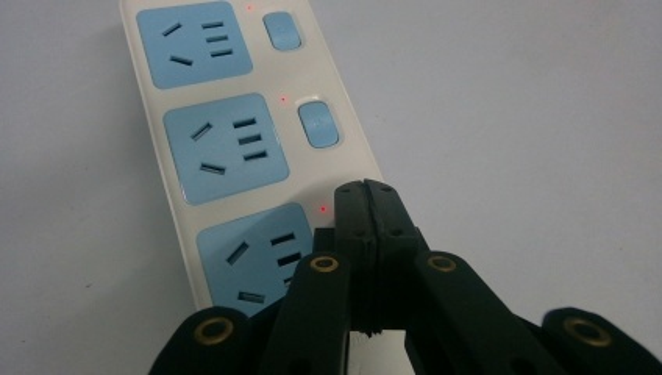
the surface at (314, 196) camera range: 114 mm
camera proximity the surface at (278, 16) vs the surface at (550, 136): the surface at (278, 16)
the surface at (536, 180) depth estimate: 173 mm
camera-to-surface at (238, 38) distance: 125 mm
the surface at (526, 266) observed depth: 158 mm
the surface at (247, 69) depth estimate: 122 mm
